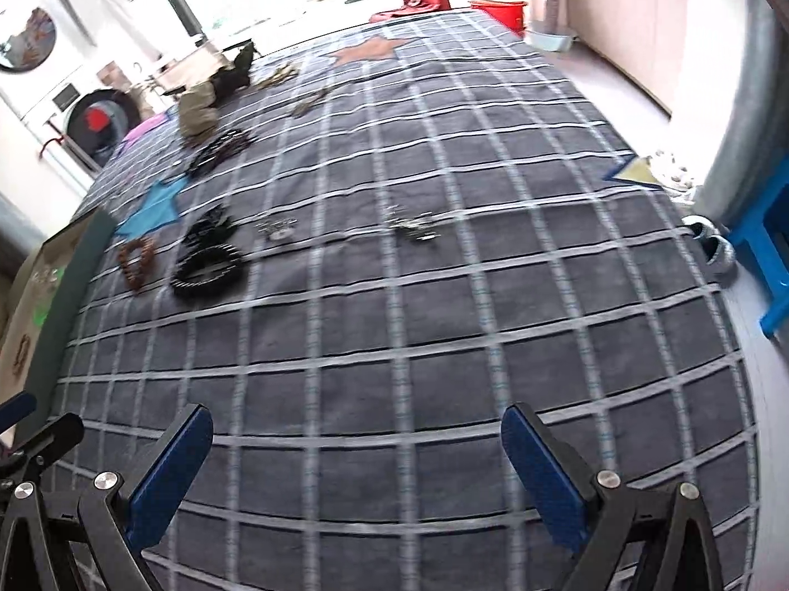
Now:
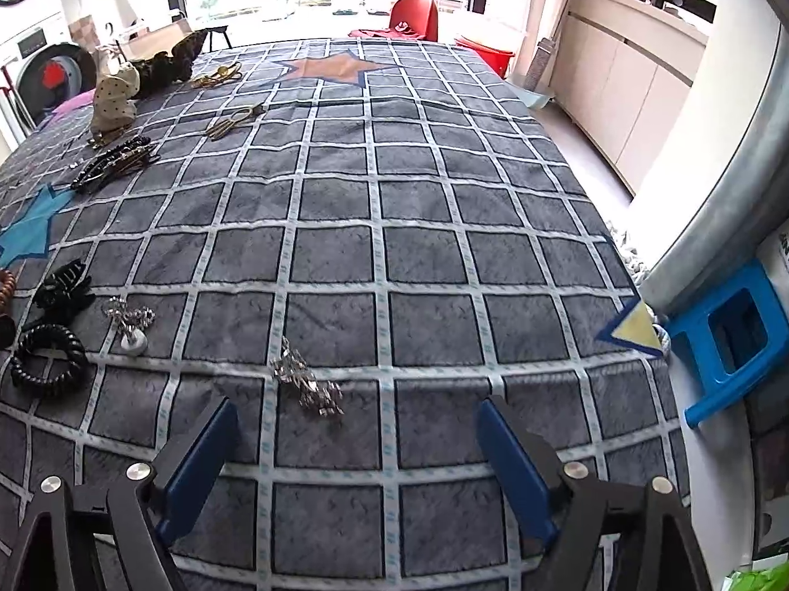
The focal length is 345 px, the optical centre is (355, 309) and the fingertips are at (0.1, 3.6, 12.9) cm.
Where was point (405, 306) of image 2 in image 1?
[463, 178]
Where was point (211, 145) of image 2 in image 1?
[298, 121]
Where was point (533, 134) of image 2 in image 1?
[538, 64]
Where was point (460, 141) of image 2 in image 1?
[481, 80]
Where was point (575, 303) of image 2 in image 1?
[582, 161]
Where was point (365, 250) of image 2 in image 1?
[430, 154]
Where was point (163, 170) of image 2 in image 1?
[265, 144]
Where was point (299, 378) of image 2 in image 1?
[404, 225]
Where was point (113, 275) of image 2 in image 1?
[251, 209]
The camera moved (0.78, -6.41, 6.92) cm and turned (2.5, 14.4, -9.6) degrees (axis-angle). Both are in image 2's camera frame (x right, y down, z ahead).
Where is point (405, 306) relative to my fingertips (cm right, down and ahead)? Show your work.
Match in image 1: (463, 178)
Lens distortion: too large to triangulate
Depth by eye ≈ 14.3 cm
Right of the camera = (x − centre x) × depth / focal length = (405 − 355) × 14.3 / 345 = 2.1 cm
Down from the camera = (y − centre y) × depth / focal length = (306 − 309) × 14.3 / 345 = -0.1 cm
Offset = (right, down, depth) − fingertips = (2.1, -0.1, 14.3) − (0.1, 3.6, 12.9) = (2.0, -3.7, 1.4) cm
Between the fingers? no
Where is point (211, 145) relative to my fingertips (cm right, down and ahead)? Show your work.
Match in image 1: (298, 121)
Lens distortion: too large to triangulate
Depth by eye ≈ 21.8 cm
Right of the camera ≈ -10.7 cm
Down from the camera ≈ -12.2 cm
Offset = (right, down, depth) − fingertips = (-10.7, -12.2, 21.8) − (0.1, 3.6, 12.9) = (-10.8, -15.8, 8.9) cm
Between the fingers? no
